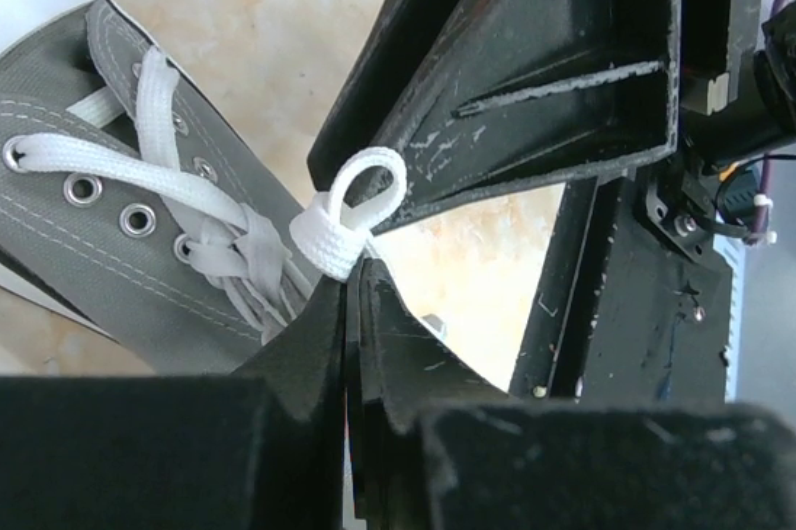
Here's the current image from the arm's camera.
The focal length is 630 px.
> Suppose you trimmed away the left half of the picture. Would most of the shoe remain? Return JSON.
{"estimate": "no"}
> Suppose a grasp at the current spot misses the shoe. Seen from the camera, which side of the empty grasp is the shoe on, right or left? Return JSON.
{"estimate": "left"}
